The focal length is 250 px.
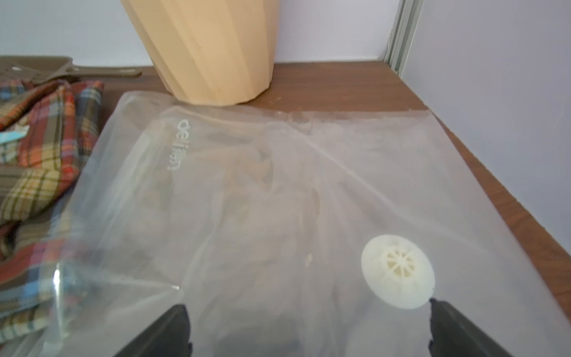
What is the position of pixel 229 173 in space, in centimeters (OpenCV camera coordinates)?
(-5.9, -0.5, 27.3)

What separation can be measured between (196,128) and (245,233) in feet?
0.52

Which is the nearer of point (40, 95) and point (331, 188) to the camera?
point (331, 188)

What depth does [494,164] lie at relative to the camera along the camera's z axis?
1.095 ft

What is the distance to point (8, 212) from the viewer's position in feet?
0.66

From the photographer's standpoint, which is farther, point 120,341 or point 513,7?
point 513,7

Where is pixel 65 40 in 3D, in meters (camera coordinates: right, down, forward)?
(-0.360, -0.211, 0.425)

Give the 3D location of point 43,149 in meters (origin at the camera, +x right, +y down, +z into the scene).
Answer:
(-0.225, -0.025, 0.243)

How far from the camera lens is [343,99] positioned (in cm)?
39.2

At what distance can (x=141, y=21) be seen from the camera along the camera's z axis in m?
0.28

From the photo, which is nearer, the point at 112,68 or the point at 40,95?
the point at 40,95

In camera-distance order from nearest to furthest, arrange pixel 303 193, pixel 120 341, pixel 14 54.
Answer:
pixel 120 341, pixel 303 193, pixel 14 54

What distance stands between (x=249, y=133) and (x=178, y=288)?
181mm

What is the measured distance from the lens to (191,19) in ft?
0.90

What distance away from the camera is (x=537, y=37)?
260mm

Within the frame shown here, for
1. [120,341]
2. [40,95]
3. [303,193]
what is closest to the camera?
[120,341]

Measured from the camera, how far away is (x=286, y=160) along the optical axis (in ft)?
0.93

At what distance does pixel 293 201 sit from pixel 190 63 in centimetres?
20.5

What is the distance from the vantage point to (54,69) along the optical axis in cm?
40.6

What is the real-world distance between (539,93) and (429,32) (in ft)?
0.72

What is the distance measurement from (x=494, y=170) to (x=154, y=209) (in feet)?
1.39

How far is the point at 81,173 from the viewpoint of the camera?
26.3cm

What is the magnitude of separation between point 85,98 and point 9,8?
9.30 inches
